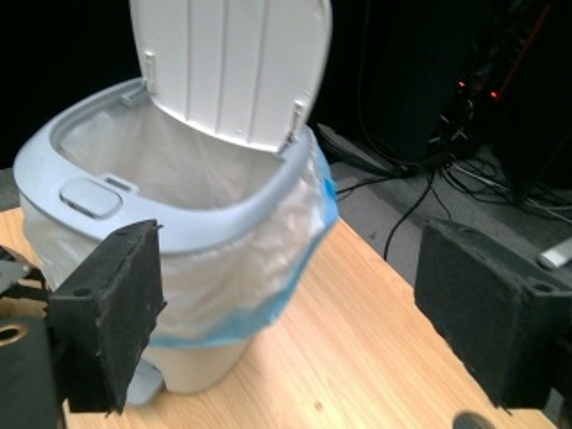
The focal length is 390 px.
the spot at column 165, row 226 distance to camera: 8.6 in
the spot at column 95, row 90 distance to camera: 48.5 in
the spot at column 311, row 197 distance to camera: 11.0 in
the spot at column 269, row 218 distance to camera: 9.9 in
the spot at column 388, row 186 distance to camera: 72.0 in
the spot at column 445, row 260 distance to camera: 3.6 in
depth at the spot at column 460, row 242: 3.4 in
